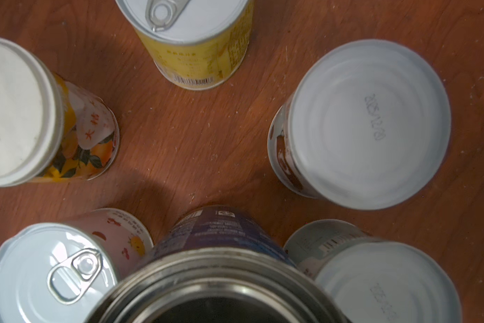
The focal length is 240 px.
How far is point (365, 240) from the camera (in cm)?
11.9
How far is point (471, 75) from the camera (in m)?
0.166
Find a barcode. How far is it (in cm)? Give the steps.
Location: (192, 82)
Endpoints: (173, 79), (213, 81)
Size in pixels = sqrt((213 - 173)^2 + (81 - 79)^2) = 40 px
Real size ≈ 2.8 cm
Distance from the camera = focal length * real size / size in pixels = 240 * 2.8 / 40 = 16.8 cm
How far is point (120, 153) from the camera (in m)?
0.184
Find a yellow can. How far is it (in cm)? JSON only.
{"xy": [190, 20], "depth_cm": 11.8}
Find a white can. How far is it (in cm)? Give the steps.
Location: (360, 130)
Endpoints: (301, 81), (430, 179)
Size in pixels = sqrt((430 - 301)^2 + (179 - 81)^2) = 162 px
Real size ≈ 7.5 cm
Distance from the camera = focal length * real size / size in pixels = 240 * 7.5 / 162 = 11.1 cm
